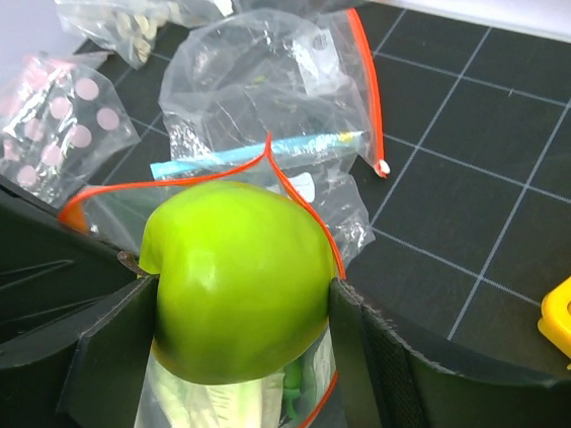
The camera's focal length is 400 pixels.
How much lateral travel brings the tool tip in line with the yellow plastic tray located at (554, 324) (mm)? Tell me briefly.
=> Probably 219mm to the right.
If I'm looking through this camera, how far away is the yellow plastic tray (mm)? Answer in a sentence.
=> It's about 278mm away.
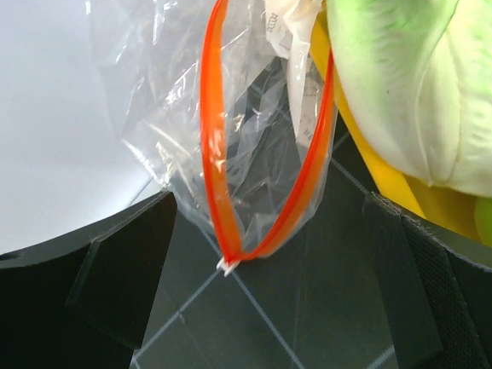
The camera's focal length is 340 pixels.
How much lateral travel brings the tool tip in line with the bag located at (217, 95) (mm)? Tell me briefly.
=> Probably 27mm to the left.
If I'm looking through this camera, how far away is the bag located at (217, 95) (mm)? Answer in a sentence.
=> It's about 174mm away.
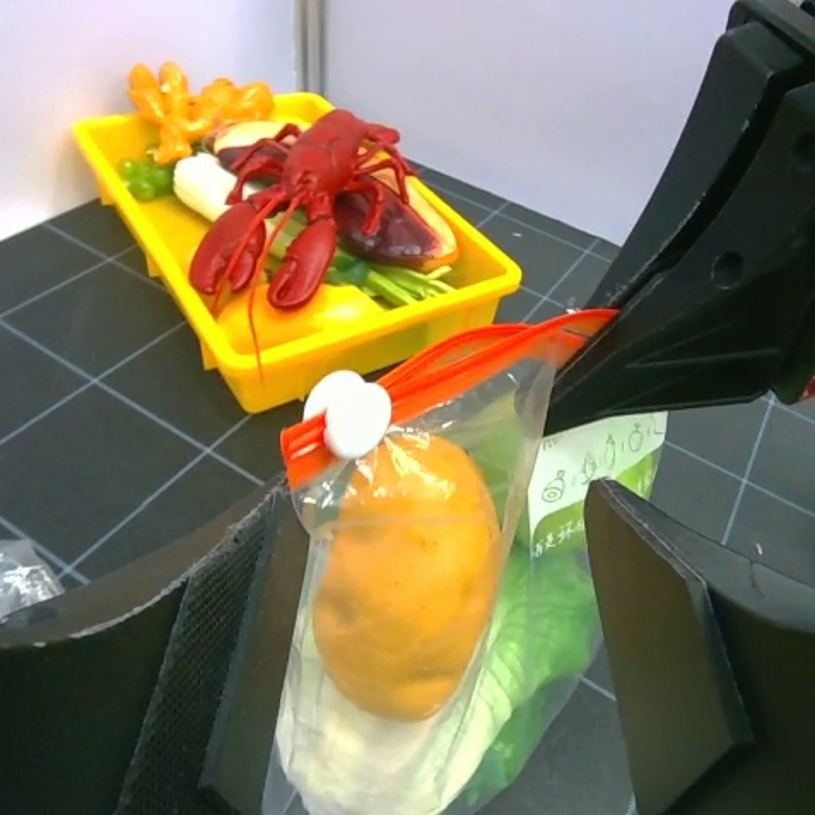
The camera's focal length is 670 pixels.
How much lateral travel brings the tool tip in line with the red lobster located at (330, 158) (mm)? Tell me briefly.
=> Probably 98mm to the left.
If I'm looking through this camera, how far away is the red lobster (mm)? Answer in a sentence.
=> It's about 528mm away.
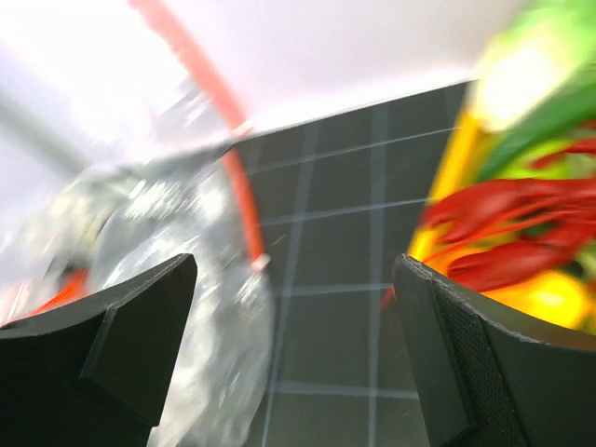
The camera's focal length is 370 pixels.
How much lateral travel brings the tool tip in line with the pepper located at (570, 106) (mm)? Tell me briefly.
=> Probably 231mm to the right.
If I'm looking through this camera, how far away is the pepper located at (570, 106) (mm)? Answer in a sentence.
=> It's about 305mm away.
